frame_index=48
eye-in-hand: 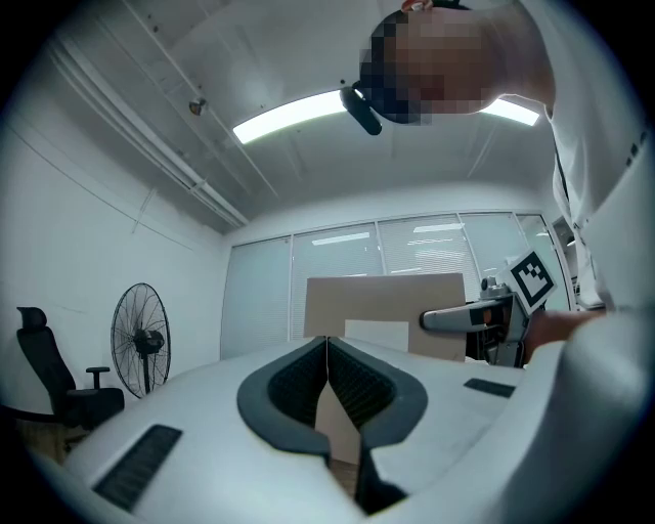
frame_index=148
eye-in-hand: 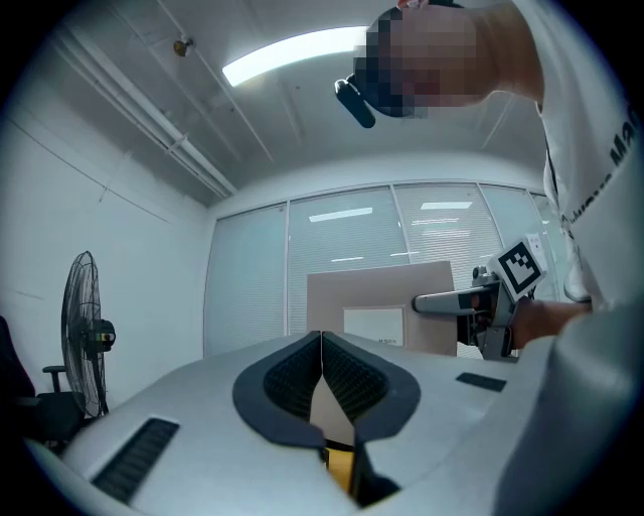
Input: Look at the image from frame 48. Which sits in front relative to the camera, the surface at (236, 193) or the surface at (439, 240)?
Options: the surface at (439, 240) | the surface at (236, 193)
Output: the surface at (439, 240)
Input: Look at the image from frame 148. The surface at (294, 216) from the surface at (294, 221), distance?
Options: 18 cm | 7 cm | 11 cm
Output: 7 cm
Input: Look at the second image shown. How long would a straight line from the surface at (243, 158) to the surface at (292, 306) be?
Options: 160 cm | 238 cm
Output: 238 cm
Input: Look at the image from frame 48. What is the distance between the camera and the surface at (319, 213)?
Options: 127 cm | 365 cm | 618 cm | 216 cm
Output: 216 cm
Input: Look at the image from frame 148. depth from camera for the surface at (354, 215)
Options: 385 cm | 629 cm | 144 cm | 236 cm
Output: 144 cm
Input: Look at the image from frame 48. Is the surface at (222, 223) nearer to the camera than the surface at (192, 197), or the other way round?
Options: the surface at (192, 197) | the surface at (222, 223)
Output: the surface at (192, 197)
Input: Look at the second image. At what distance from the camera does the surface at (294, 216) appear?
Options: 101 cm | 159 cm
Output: 159 cm
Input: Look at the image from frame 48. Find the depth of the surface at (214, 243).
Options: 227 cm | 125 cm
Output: 227 cm
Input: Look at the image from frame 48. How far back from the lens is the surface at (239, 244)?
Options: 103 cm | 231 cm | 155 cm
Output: 231 cm
